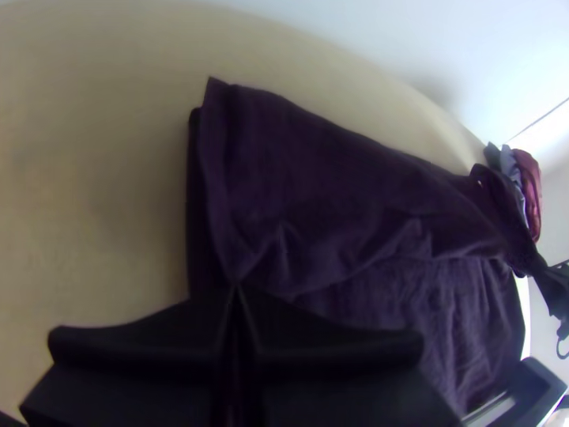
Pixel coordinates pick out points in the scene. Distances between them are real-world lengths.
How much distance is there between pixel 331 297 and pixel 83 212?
161mm

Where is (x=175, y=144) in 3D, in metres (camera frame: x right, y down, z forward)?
(-0.070, -0.046, 0.164)

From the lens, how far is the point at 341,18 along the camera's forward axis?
393mm

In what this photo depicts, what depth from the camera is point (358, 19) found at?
0.396 metres

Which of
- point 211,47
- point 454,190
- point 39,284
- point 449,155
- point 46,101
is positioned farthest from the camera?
point 449,155

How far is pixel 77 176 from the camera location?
12.5cm

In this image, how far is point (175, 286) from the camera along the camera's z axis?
0.443ft

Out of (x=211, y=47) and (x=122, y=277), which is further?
(x=211, y=47)

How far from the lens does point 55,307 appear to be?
3.82 inches

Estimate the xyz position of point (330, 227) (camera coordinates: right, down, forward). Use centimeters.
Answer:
(3.1, 0.9, 18.2)

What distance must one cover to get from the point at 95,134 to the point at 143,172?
0.045 metres

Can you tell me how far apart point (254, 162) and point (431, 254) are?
0.202 metres

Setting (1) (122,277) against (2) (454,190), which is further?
(2) (454,190)

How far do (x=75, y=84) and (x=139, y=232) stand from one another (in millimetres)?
130

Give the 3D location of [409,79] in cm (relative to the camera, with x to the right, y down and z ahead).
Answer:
(31.6, -31.6, 55.3)

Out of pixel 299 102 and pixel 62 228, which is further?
pixel 299 102

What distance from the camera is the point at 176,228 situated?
146 mm

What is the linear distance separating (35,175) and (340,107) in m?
0.274

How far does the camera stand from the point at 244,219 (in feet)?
0.513

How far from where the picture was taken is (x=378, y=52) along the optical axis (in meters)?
0.476

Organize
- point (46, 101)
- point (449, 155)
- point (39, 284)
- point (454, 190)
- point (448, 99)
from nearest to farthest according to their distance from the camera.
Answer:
point (39, 284), point (46, 101), point (454, 190), point (449, 155), point (448, 99)

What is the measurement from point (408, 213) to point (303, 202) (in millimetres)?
119

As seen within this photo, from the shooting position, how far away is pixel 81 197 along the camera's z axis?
12.3 cm
